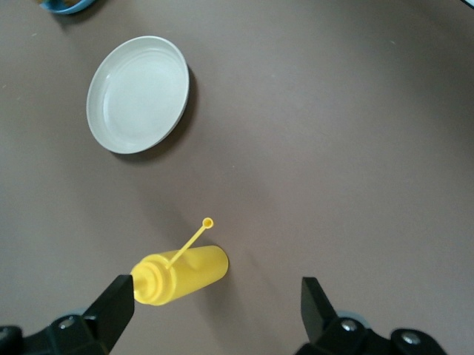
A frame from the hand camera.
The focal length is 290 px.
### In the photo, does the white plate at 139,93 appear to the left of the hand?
yep

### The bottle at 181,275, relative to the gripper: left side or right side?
left

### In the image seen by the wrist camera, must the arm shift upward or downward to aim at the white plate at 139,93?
up

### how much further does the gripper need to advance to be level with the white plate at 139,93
341 millimetres

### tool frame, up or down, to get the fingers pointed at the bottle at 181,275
down

